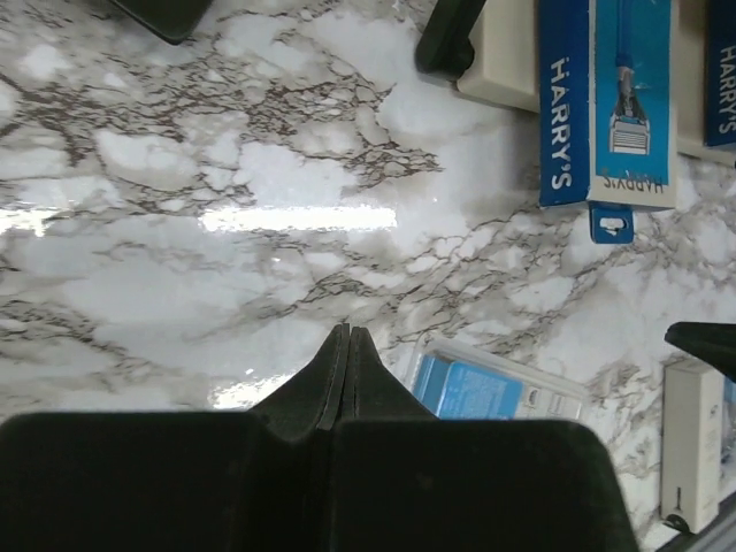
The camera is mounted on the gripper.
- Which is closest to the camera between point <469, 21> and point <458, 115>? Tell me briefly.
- Point <469, 21>, I think.
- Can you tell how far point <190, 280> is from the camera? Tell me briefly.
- Close to 205 millimeters.
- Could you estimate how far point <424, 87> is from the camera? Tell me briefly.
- 271 millimeters.
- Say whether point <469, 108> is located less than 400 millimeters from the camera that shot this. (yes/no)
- Yes
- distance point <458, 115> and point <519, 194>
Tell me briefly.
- 76 millimeters
